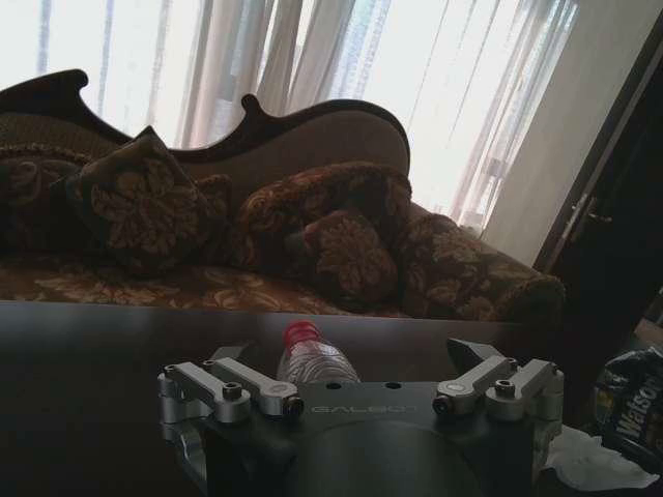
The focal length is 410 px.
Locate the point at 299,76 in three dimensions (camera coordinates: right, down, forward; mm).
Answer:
(-174, -930, 2135)

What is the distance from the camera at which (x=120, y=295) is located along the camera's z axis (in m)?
1.011

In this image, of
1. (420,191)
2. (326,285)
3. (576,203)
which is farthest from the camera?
(420,191)

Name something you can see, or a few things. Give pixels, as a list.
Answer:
- bottle (311,363)

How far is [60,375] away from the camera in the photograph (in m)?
0.282

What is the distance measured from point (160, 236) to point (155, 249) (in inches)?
1.45

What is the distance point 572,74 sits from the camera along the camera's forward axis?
81.95 inches

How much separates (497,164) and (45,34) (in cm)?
270.7

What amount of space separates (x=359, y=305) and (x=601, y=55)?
5.770 ft

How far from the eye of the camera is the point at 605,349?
64.5 centimetres

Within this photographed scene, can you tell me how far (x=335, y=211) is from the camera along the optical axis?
1479 mm

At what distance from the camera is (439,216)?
5.503 feet

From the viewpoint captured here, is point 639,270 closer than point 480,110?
Yes

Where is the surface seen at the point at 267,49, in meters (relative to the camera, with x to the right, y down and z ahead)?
(-0.323, -1.013, 2.016)

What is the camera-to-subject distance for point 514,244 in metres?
2.288

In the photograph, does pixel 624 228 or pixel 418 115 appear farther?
pixel 418 115

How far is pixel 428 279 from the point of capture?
1.460 m

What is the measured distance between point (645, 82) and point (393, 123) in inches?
43.53
